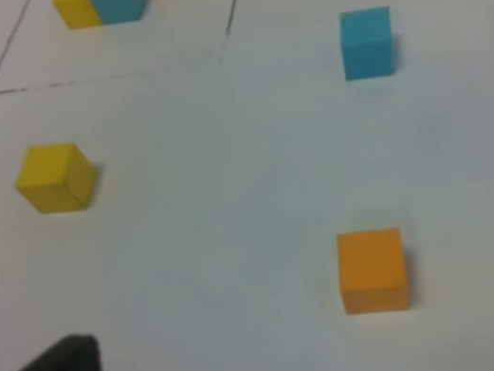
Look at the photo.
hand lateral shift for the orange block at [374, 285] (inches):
right: 2.0
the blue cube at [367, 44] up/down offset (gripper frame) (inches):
up: 1.0
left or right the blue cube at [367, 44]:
right
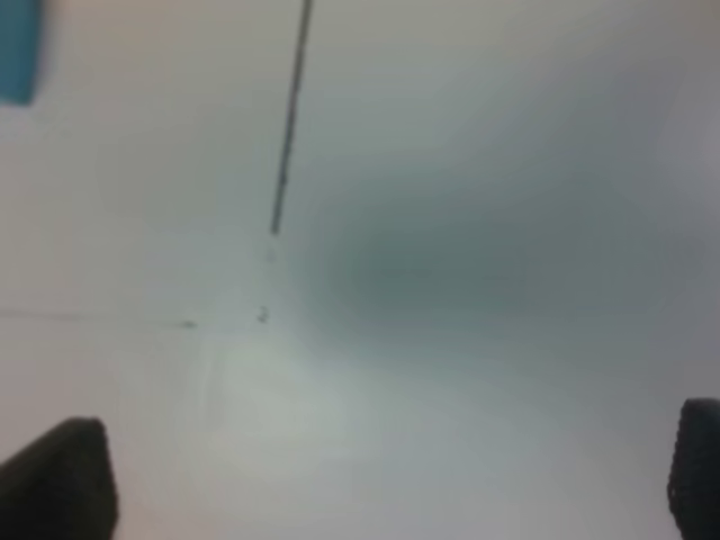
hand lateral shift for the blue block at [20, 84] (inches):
left: 5.1
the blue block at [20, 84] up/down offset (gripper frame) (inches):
up: 1.7
